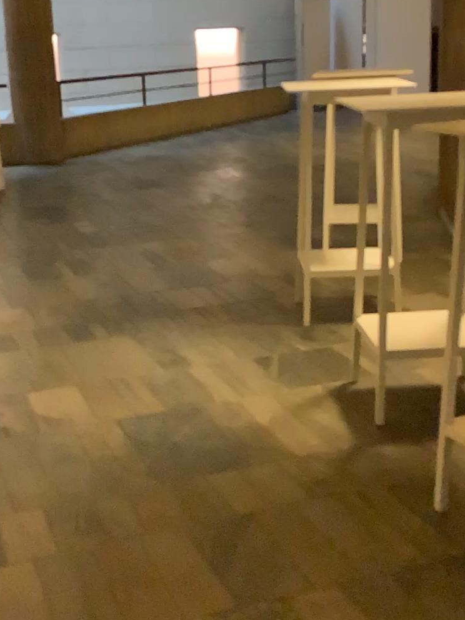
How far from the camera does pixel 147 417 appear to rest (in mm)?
3817

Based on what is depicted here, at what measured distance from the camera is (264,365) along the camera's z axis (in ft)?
14.2

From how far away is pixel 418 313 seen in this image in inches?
158

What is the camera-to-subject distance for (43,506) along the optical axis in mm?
3136

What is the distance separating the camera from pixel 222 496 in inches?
125

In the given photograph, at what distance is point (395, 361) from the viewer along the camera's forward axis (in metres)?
3.81

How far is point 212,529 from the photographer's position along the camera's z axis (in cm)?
297

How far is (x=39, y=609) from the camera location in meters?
2.59
